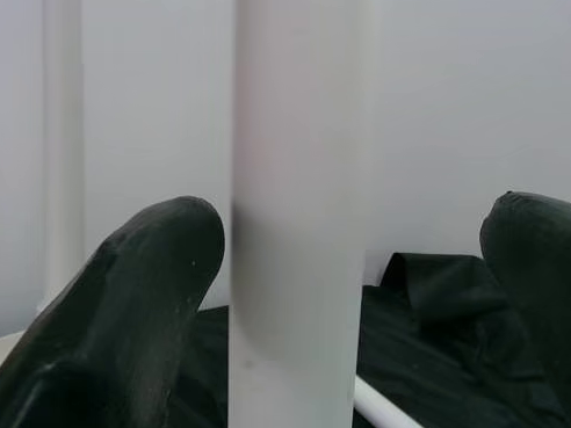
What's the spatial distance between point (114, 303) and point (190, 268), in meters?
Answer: 0.023 m.
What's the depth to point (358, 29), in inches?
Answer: 3.6 in.
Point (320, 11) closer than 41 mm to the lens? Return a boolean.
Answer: False
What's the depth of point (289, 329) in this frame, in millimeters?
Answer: 102 mm.
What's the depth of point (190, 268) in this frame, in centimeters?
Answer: 8.5 cm.
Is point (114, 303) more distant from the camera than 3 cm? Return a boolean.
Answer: True
